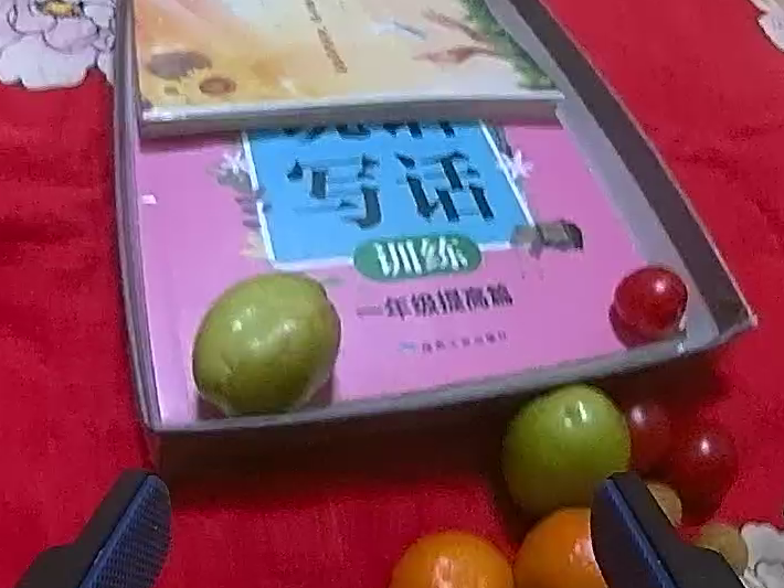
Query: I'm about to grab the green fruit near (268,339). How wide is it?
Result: 4.2 cm
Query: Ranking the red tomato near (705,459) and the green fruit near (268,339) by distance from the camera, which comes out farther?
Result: the red tomato
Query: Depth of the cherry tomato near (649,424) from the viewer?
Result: 23.0 cm
